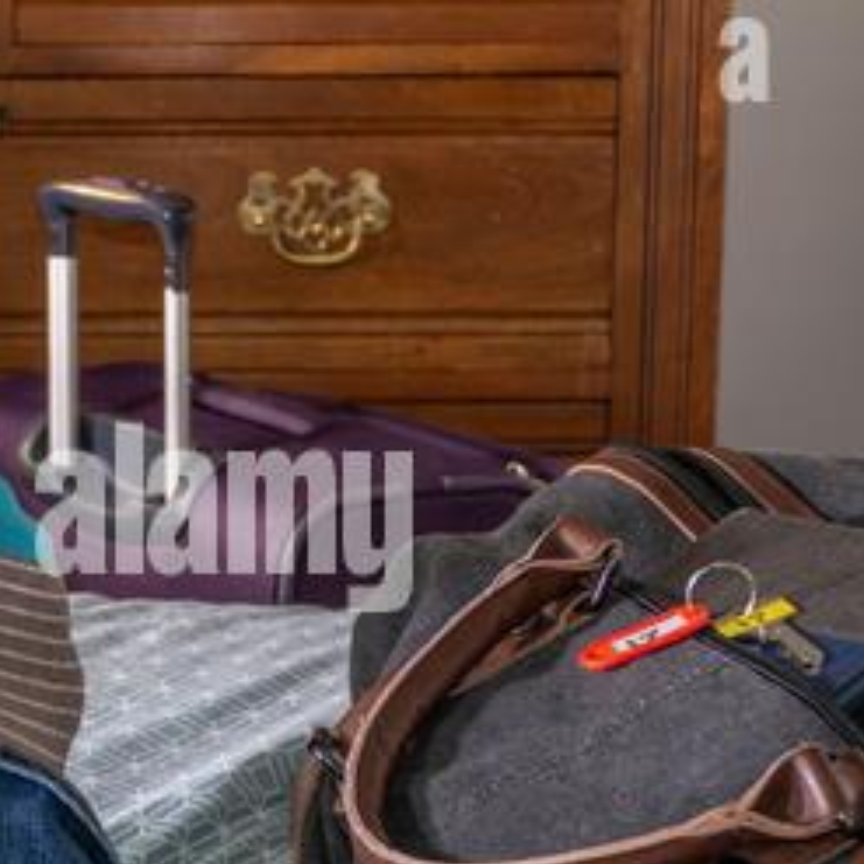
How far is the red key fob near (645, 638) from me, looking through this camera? 1.57 m
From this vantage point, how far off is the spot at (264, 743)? 1.72 m
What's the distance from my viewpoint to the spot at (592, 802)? 1.50 m
